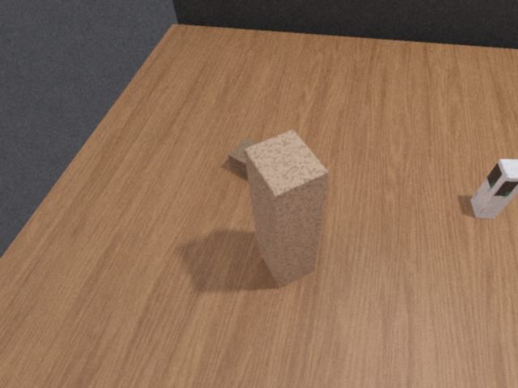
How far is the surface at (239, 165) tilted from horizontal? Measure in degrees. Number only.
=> 89
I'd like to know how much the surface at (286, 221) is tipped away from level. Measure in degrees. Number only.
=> 90
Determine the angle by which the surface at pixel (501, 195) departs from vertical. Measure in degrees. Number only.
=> 0
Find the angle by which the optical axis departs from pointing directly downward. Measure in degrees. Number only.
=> 36
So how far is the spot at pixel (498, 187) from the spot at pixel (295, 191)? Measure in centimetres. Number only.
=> 25
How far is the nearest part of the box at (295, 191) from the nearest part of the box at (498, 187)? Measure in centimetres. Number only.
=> 20
